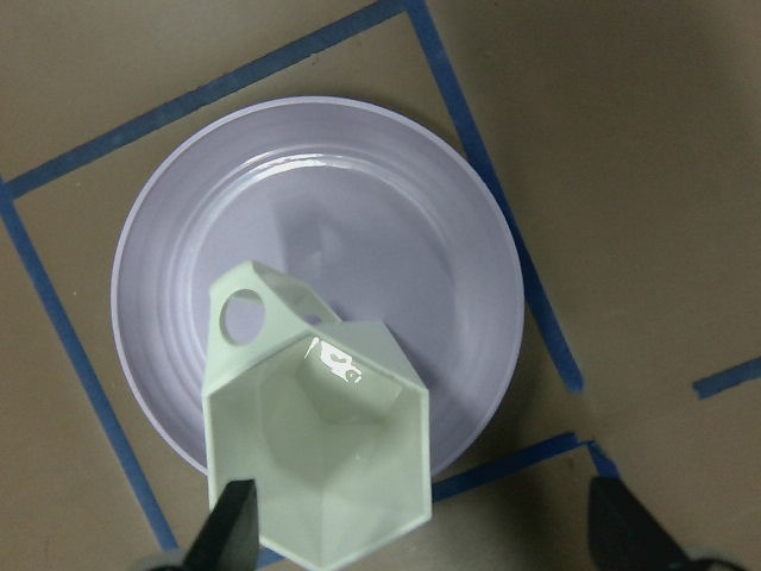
Aiming the tool tip at the plate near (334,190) without moving forward requires 38 millimeters left and 94 millimeters up.
The along-axis distance from the fingertips to the plate works out to 138 millimeters.
